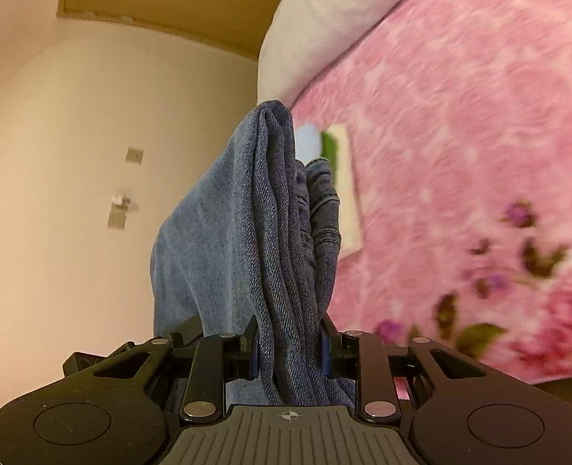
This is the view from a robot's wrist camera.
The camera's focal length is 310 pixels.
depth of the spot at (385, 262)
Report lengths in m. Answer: 0.505
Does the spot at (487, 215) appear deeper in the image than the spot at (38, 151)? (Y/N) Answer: N
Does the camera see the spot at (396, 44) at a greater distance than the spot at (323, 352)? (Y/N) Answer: Y
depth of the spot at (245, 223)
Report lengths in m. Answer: 0.116
